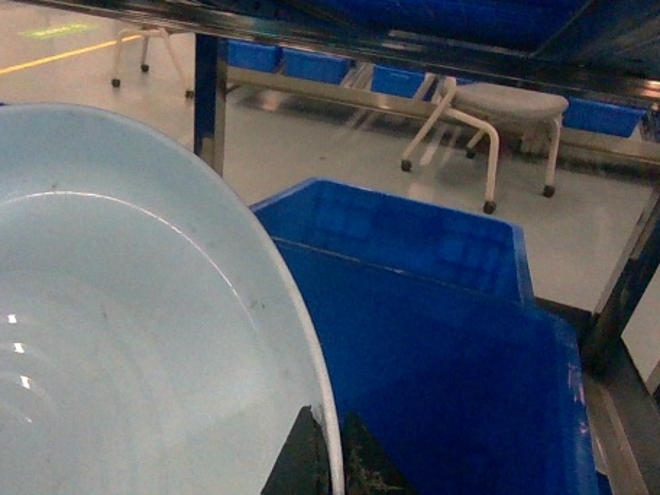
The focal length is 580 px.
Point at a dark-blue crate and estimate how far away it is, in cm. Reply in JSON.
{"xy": [458, 248], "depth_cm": 89.9}
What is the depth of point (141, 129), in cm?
11.8
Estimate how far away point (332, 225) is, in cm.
94.6
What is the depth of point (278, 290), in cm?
9.9
